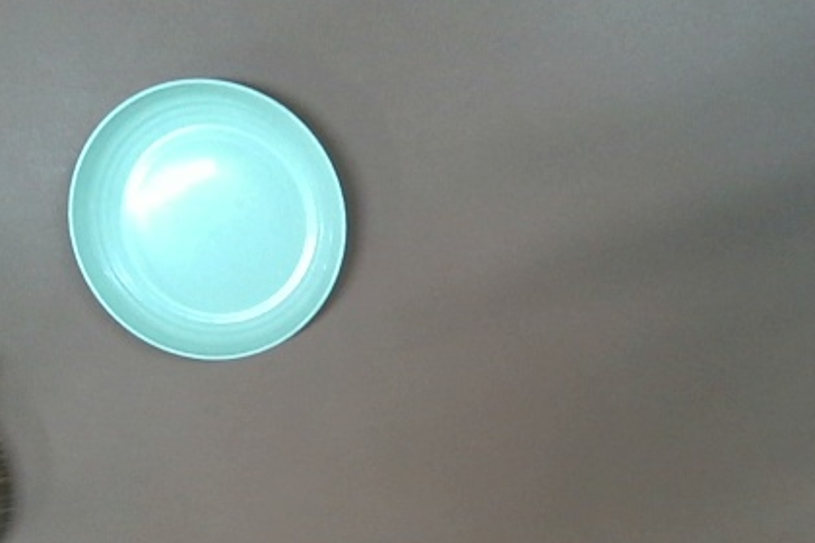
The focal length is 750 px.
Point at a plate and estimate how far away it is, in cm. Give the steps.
Position in the image: (204, 192)
Edges: (206, 80), (206, 357)
Apparent span = 357 - 80 = 277 px
Actual span ≈ 19.8 cm
Distance = focal length × actual span / apparent span = 750 × 19.8 / 277 = 53.6 cm
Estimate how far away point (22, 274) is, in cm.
57.2
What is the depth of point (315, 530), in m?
0.646
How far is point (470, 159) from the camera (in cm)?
55.2
